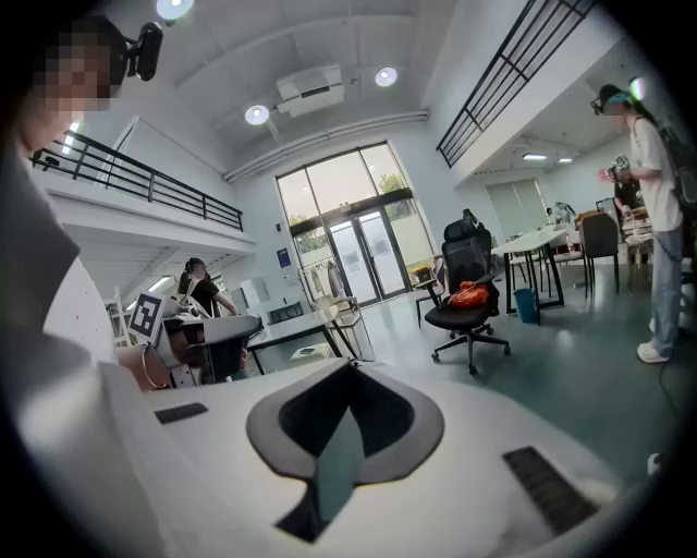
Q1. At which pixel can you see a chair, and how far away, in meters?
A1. column 468, row 314, 1.05 m

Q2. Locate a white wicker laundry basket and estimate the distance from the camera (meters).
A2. No white wicker laundry basket visible.

